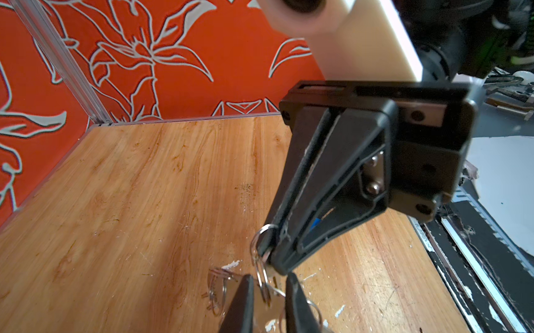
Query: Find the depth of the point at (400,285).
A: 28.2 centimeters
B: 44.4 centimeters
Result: A
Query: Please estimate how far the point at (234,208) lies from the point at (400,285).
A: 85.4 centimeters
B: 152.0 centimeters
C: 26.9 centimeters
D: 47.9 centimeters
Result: C
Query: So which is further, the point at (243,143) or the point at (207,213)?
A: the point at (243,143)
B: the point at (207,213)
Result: A
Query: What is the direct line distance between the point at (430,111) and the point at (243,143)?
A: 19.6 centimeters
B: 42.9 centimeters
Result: B
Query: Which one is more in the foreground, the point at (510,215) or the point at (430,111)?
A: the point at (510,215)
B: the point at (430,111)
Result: B
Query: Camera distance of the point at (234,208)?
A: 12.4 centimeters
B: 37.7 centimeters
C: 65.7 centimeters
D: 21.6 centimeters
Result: B
